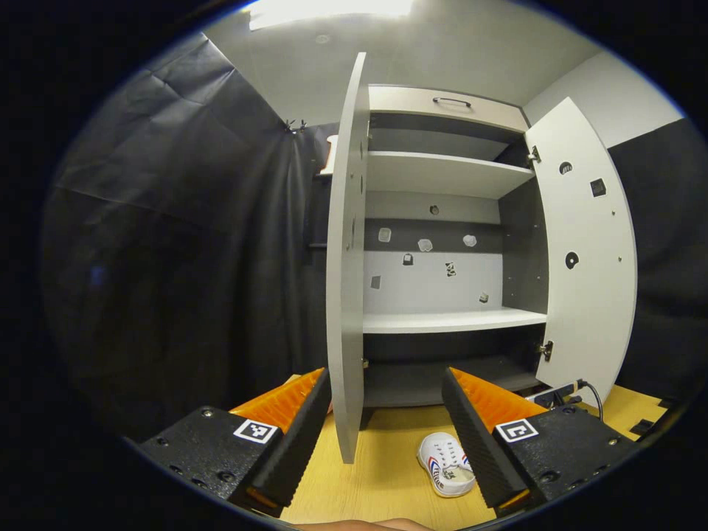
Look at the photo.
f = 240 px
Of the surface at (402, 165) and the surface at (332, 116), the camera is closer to the surface at (402, 165).
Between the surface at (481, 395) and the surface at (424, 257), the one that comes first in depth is the surface at (481, 395).
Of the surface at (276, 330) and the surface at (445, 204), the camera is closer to the surface at (445, 204).
